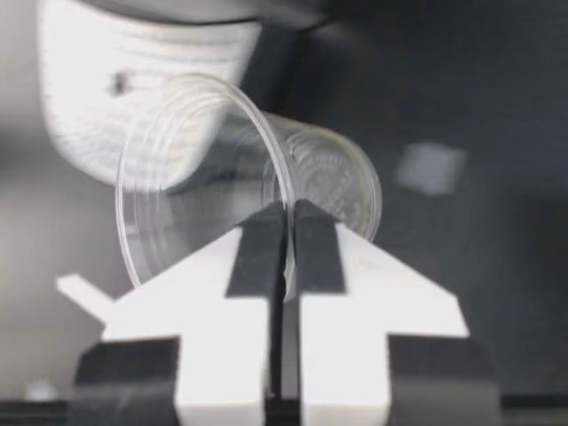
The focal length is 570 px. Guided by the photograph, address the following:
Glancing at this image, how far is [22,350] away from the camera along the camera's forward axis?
1.549ft

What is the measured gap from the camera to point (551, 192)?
0.207 m

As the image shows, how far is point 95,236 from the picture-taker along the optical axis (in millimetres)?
403

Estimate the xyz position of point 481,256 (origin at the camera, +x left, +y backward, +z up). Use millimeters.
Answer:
(-79, -222, -14)

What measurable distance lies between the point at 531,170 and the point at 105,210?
284 mm

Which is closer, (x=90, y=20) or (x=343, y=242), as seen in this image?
(x=343, y=242)

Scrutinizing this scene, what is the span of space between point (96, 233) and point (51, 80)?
0.438ft

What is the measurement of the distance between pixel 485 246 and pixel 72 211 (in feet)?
1.021

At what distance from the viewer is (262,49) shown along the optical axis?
266 mm

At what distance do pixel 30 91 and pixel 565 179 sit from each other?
412 millimetres

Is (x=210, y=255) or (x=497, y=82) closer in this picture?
(x=210, y=255)

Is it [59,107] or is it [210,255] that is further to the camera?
[59,107]

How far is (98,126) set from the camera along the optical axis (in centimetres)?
37.7

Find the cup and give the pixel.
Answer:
(328,177)

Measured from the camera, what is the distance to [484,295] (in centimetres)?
22.2

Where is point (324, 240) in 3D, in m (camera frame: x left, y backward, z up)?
(-0.007, -0.091, -0.003)

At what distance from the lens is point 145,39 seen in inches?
12.81

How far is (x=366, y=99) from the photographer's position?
257mm
